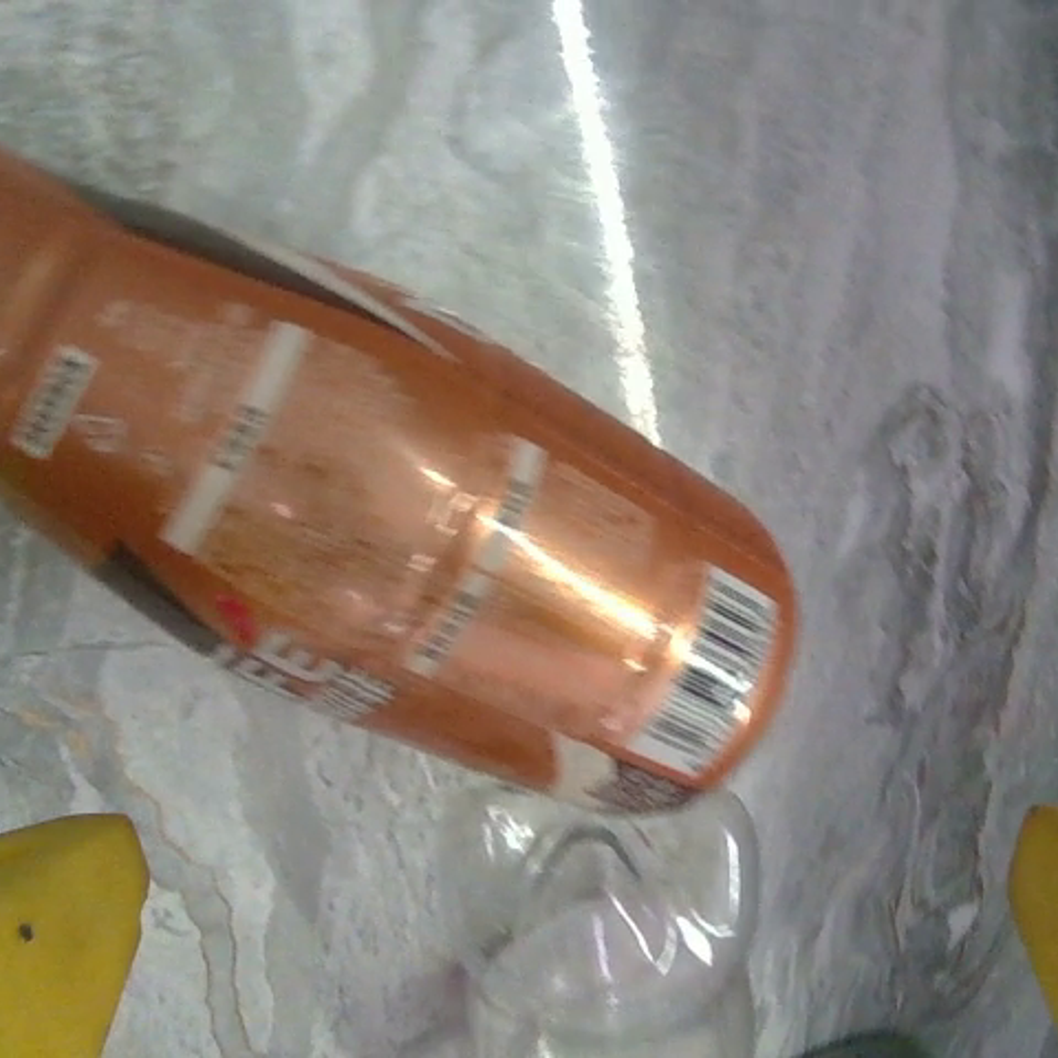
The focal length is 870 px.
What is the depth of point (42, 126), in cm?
11.6
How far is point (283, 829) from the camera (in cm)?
17.3
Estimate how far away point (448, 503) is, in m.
0.100
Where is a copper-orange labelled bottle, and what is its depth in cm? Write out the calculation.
Position in the image: (393, 508)
Endpoints: (196, 641), (358, 272)
Span in the image = sqrt((358 - 196)**2 + (641 - 272)**2) = 403 px
True span ~ 4.9 cm
Distance = focal length * true span / span in the image = 870 * 4.9 / 403 = 10.6 cm
